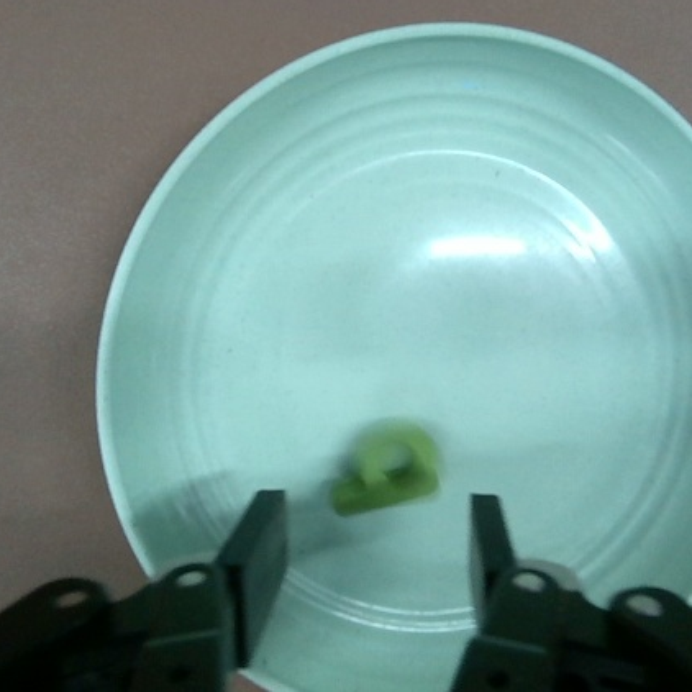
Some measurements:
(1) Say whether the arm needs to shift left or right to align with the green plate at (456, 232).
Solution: right
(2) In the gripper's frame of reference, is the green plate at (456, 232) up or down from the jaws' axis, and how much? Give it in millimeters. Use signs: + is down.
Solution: -82
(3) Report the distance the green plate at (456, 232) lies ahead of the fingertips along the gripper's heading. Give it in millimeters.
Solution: 38
